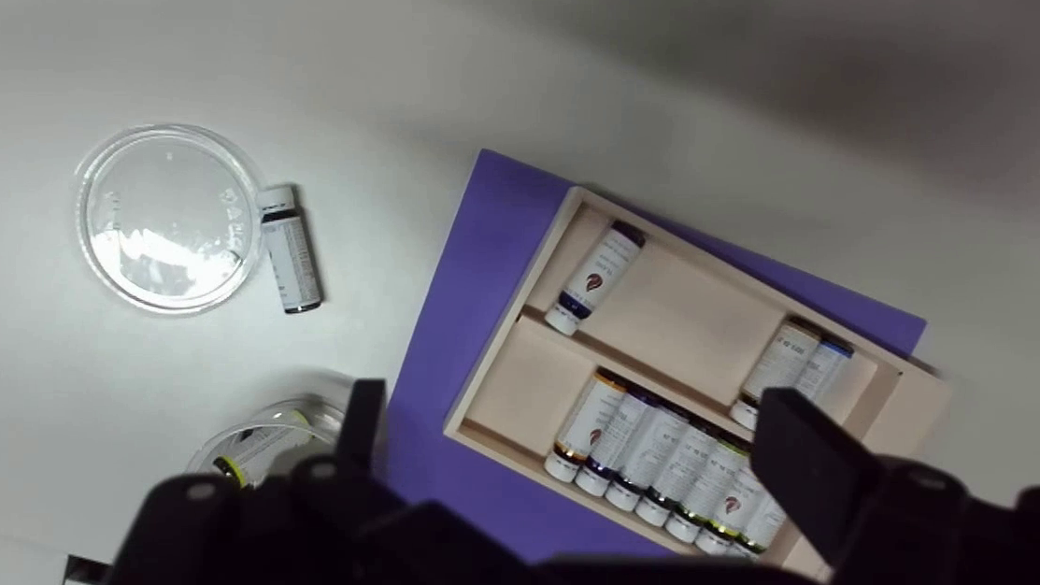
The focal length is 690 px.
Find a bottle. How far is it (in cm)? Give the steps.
Location: (281, 224)
Edge pixels: (273, 188), (304, 311)
Apparent size = sqrt((304 - 273)**2 + (311 - 188)**2) = 127 px
True size ~ 8.0 cm
Depth = focal length * true size / apparent size = 690 * 8.0 / 127 = 43.5 cm
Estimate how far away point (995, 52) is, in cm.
44.2
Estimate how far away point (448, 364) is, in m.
0.47
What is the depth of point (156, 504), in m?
0.10
